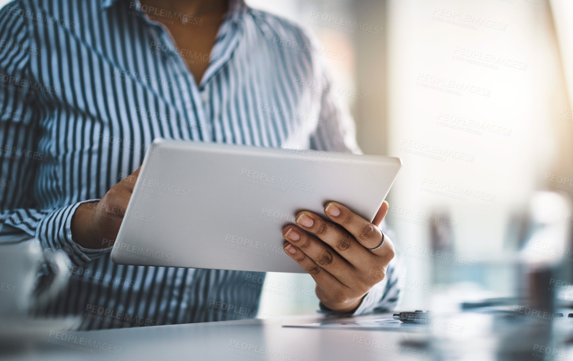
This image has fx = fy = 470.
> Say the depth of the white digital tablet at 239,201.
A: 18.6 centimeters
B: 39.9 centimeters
B
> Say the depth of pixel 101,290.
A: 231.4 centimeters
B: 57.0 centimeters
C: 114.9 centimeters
B
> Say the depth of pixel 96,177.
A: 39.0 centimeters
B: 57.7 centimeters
B
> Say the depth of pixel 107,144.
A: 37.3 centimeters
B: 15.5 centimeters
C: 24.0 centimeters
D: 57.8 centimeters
D
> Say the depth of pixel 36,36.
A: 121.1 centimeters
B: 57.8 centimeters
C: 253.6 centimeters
B
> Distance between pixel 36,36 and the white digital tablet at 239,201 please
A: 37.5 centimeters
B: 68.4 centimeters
A
